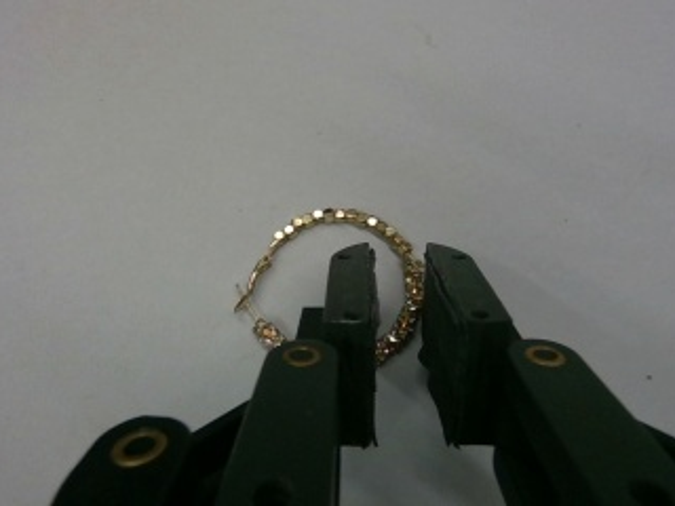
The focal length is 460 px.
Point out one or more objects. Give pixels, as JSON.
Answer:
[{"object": "gold hoop", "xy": [414, 287]}]

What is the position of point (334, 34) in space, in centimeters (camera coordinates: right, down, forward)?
(-0.1, -7.4, 15.4)

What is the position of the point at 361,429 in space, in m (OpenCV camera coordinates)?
(0.004, 0.028, 0.073)

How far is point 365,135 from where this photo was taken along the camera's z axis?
0.450 feet

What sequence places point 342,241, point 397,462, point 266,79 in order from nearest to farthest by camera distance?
1. point 397,462
2. point 342,241
3. point 266,79

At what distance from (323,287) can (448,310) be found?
4.7 centimetres

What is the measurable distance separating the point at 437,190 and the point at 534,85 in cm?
5.1

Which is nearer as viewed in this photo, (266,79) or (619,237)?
(619,237)

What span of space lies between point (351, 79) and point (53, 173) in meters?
0.094

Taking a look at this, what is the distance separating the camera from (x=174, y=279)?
122 mm

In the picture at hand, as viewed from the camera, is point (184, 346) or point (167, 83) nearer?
point (184, 346)

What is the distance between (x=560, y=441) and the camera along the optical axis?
0.051 metres

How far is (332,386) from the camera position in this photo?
62mm

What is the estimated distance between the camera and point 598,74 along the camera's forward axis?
5.59 inches

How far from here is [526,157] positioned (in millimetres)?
131

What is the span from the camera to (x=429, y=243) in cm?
11.1

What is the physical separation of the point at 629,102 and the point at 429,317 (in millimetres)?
106

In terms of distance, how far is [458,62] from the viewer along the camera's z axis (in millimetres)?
147
